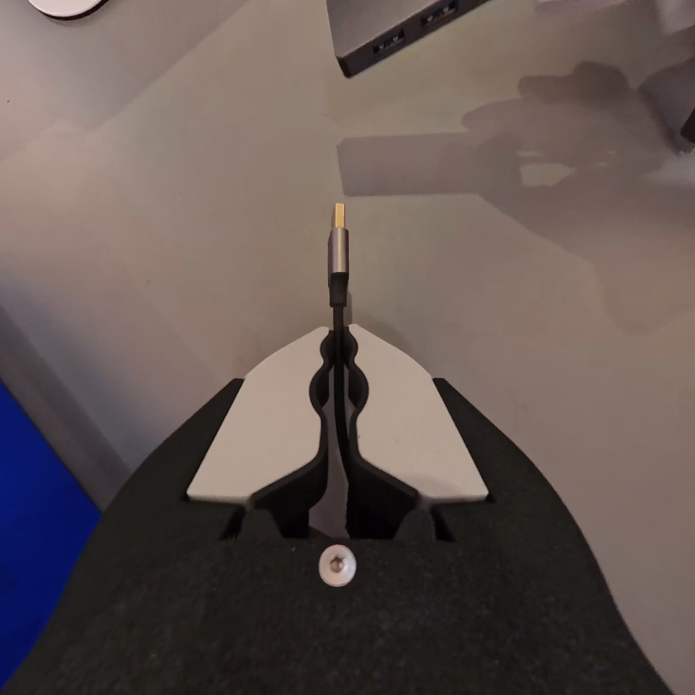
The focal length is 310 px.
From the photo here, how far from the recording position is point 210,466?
68mm

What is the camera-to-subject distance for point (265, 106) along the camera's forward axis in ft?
0.604

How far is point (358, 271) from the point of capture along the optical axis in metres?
0.173

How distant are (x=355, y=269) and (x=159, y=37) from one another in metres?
0.191

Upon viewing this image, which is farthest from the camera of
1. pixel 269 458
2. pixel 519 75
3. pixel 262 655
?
pixel 519 75

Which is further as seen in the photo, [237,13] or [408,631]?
[237,13]

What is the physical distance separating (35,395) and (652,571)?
33.8cm

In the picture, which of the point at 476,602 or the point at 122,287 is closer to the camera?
the point at 476,602

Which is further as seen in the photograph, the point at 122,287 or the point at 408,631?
the point at 122,287

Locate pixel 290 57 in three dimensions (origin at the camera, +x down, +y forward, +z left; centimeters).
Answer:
(-17.4, 18.7, 3.5)

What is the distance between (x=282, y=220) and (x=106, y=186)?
10.9 cm

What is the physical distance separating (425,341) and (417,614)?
0.135 metres

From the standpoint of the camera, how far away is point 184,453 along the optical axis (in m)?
0.070

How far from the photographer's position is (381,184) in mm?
177

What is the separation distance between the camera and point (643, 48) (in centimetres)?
18.1

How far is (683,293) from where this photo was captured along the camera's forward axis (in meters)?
0.166

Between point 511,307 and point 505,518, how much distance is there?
0.135 meters

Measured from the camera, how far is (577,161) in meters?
0.175

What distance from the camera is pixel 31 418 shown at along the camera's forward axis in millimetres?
168

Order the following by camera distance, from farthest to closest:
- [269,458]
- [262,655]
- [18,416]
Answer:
1. [18,416]
2. [269,458]
3. [262,655]

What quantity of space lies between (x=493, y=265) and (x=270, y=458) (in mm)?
157

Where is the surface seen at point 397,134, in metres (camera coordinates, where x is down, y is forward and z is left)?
(-0.123, 0.180, -0.028)

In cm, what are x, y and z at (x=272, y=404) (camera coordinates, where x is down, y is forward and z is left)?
(1.6, 8.5, 2.1)
